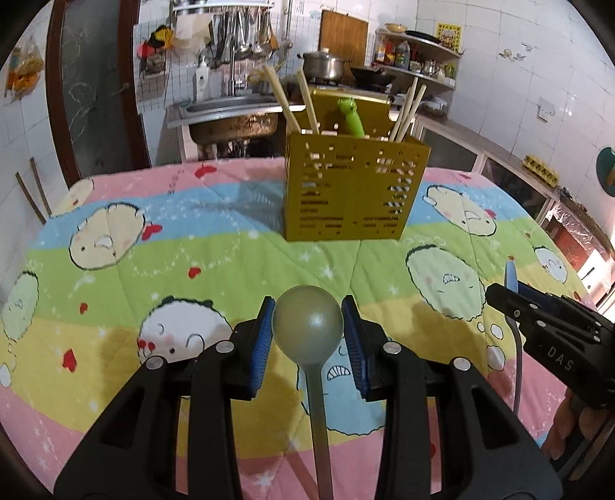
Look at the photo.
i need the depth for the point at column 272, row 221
About 11.6 inches.
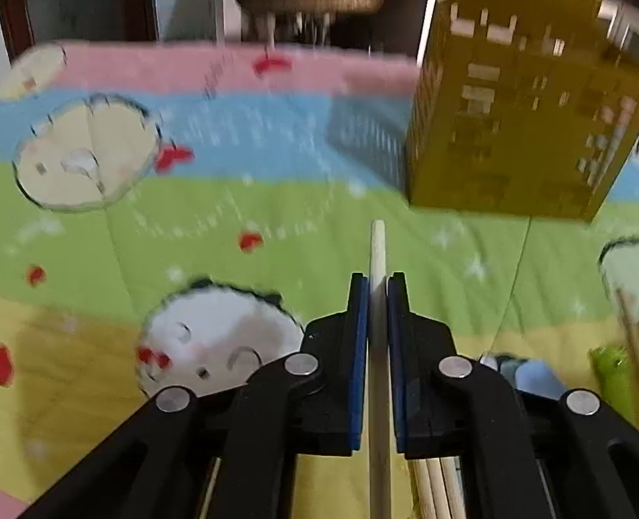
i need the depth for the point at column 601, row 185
About 9.6 inches.
